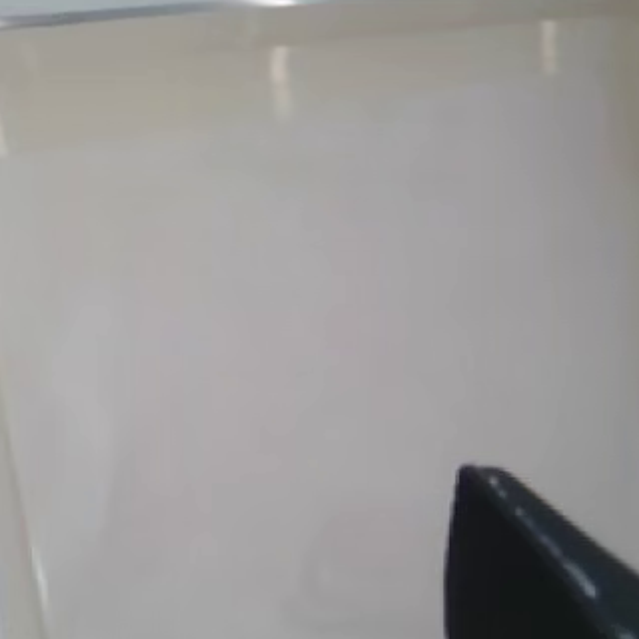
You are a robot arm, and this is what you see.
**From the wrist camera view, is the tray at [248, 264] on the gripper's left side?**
no

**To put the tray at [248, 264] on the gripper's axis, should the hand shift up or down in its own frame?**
down

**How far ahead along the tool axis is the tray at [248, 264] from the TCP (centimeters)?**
17.5

